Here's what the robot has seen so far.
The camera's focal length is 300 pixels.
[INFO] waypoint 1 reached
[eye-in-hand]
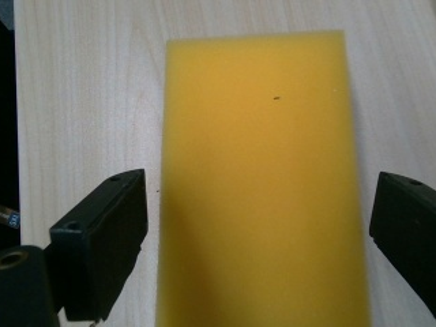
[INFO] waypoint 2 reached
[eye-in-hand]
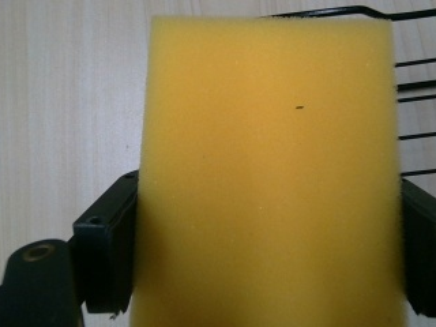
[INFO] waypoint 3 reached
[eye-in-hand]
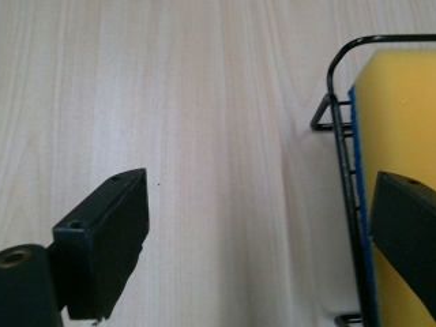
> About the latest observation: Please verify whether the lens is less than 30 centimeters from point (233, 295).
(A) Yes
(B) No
A
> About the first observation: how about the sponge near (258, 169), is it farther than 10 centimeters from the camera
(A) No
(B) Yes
A
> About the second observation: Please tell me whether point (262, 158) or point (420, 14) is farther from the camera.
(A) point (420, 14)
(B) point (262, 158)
A
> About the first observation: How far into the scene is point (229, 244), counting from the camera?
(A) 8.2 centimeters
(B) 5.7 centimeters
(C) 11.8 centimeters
A
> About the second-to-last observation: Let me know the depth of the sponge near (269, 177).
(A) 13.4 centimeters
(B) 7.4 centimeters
B
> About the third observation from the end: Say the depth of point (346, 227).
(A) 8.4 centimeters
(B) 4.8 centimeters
A
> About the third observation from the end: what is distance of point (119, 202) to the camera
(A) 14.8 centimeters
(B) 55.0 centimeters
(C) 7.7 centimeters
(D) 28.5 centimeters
C
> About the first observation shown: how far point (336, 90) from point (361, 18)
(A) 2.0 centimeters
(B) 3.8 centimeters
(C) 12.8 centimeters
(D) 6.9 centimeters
D
